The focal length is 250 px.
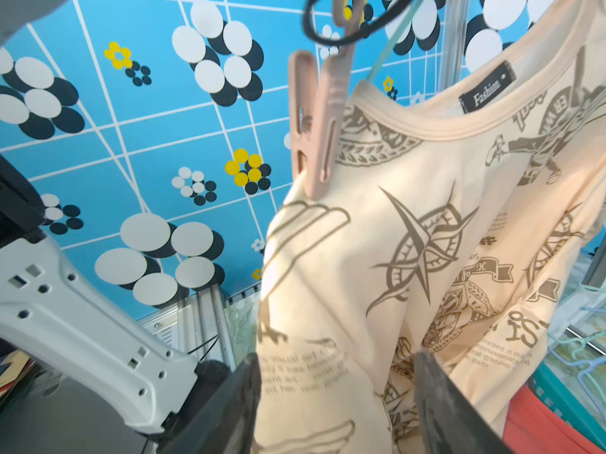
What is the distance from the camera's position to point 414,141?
153 millimetres

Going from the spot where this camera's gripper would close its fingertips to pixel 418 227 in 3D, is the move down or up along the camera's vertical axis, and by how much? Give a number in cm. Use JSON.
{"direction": "up", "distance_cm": 4.9}

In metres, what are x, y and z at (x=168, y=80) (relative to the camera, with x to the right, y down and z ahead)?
(-0.220, -0.229, 0.446)

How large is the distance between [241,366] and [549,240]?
12.36 inches

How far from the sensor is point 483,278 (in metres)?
0.286

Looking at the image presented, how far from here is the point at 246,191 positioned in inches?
22.94

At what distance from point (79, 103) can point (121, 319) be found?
0.338 m

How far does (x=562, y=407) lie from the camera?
9.62 inches

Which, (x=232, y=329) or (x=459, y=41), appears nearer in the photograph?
(x=232, y=329)

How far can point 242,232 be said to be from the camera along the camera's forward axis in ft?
2.050

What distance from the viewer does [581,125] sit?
0.192 metres

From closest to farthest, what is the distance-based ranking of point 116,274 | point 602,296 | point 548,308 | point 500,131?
point 500,131, point 548,308, point 602,296, point 116,274

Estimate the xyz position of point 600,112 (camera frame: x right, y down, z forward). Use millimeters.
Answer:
(258, -93, 189)

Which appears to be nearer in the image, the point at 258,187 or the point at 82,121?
the point at 82,121

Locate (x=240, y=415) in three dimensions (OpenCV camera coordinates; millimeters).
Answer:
(-18, 53, 80)

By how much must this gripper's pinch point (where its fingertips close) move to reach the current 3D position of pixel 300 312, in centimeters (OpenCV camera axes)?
(-1.2, -0.7, 4.1)

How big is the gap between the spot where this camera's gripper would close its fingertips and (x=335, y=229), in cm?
7.0

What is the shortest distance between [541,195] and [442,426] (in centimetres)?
27.5

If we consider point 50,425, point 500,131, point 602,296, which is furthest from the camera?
point 50,425

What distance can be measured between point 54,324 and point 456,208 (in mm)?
327

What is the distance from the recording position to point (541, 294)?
231mm

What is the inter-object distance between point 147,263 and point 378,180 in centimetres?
56.3

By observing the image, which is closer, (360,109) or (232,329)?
(360,109)

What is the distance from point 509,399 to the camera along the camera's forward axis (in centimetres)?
25.3

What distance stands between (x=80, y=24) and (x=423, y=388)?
55.4 cm

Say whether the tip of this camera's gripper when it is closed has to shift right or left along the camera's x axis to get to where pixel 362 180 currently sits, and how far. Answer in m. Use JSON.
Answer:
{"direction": "right", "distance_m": 0.025}

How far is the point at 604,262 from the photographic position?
33.8 cm
